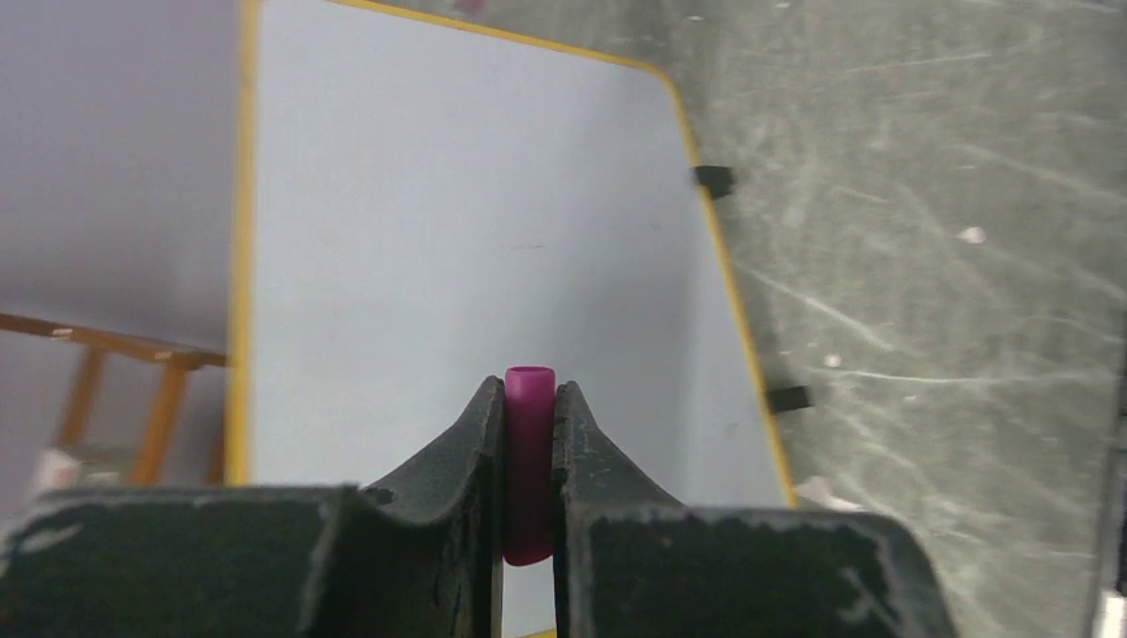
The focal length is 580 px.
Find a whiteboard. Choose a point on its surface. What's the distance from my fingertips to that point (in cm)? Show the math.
Where the fingertips would meet: pixel (538, 390), depth ≈ 14.9 cm
Whiteboard: pixel (483, 233), depth ≈ 30.2 cm
Forward = object depth - fingertip depth = 30.2 - 14.9 = 15.3 cm
Right of the fingertips ≈ -3.5 cm
Down from the fingertips ≈ -6.4 cm
Total distance = √(forward² + right² + down²) = √(15.3² + (-3.5)² + (-6.4)²) = 16.9 cm
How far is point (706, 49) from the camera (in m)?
0.444
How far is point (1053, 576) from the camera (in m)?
0.288
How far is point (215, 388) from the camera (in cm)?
59.9
